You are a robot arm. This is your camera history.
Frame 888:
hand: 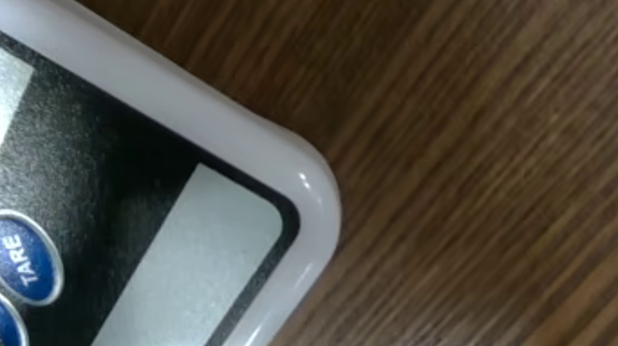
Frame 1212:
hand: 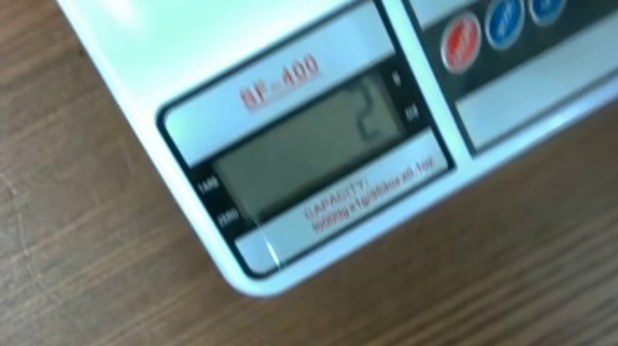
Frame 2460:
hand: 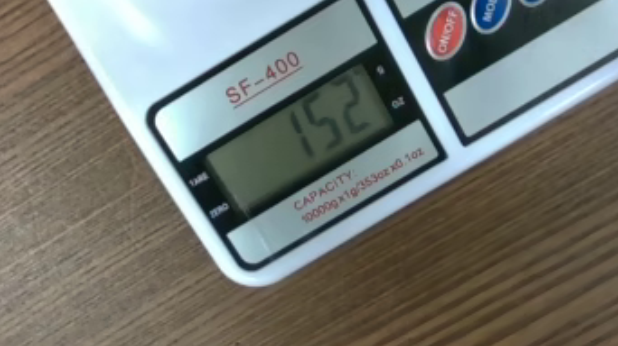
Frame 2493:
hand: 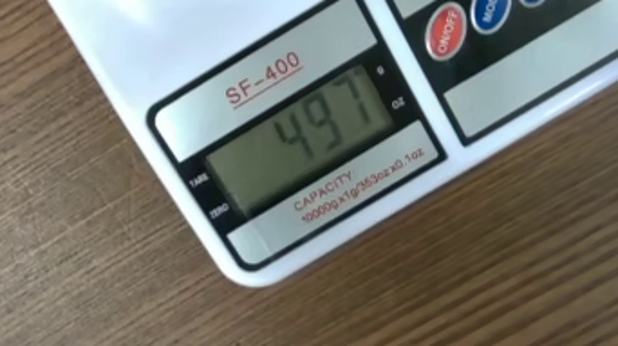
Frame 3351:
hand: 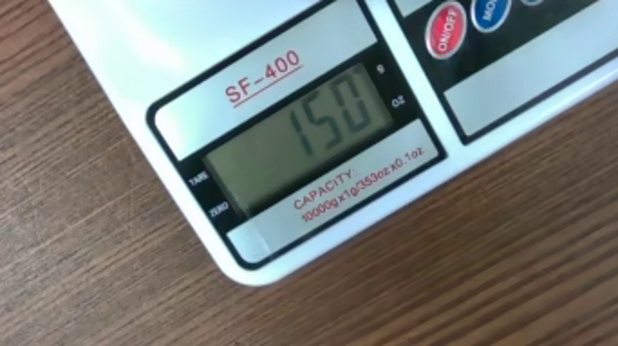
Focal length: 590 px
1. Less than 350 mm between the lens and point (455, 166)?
yep
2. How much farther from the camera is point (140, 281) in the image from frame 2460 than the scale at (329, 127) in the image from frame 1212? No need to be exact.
25 mm
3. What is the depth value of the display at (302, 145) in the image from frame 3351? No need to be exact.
166 mm
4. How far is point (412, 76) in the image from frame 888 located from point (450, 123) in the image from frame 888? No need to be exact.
9 mm
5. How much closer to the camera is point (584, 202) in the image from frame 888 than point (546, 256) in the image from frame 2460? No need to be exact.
99 mm
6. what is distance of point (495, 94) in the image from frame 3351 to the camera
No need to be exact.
168 mm
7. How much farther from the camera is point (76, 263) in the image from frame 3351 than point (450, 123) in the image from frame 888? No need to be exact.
95 mm
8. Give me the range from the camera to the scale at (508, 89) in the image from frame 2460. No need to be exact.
168 mm
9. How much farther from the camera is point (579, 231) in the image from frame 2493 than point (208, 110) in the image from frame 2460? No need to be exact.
27 mm
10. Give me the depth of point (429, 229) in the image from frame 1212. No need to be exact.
187 mm
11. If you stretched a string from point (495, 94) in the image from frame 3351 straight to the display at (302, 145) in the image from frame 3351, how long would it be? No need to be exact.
57 mm
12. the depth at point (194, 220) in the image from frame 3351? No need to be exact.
167 mm
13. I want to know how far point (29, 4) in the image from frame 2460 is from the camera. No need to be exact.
180 mm
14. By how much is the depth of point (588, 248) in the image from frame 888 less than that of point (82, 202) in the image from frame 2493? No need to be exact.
92 mm
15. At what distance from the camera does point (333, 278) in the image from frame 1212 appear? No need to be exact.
184 mm
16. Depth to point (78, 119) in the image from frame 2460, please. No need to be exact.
182 mm
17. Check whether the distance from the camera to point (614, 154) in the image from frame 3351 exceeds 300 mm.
nope
